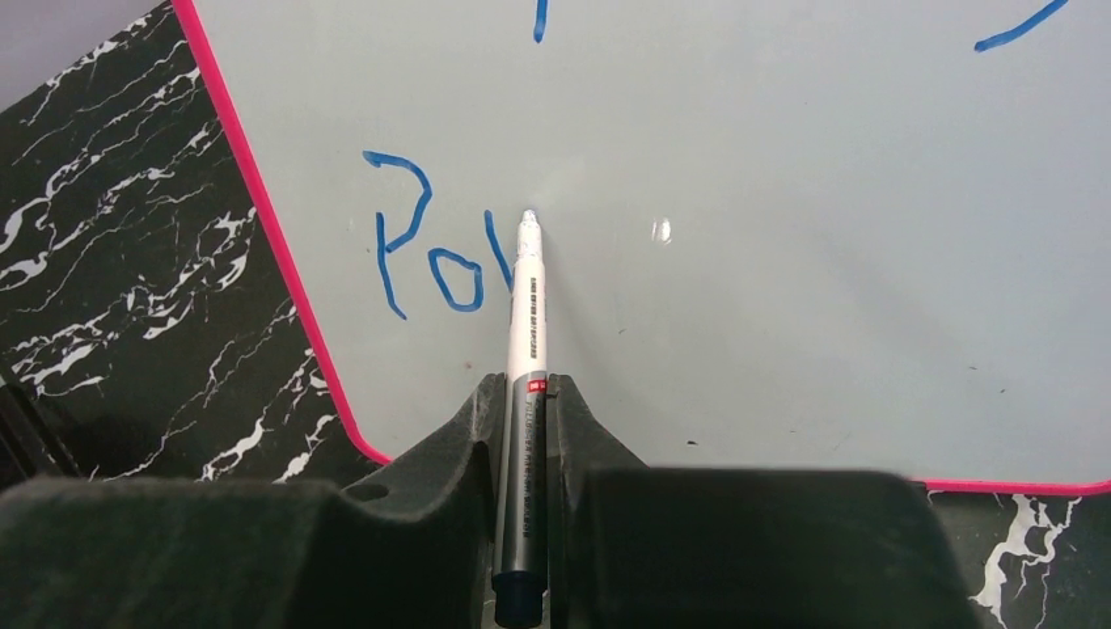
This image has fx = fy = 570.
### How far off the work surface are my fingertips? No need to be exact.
About 16 cm.

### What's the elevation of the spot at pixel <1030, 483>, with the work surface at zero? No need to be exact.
About 3 cm.

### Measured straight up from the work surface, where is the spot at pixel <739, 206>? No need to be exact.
About 14 cm.

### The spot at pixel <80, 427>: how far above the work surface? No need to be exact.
About 0 cm.

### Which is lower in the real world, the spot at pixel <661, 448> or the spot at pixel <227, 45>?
The spot at pixel <661, 448>.

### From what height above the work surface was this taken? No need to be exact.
About 30 cm.

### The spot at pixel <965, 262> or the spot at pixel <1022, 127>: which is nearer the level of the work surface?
The spot at pixel <965, 262>.

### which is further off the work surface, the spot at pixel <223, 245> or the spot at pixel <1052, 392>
The spot at pixel <1052, 392>.

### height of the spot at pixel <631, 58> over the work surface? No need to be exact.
About 17 cm.

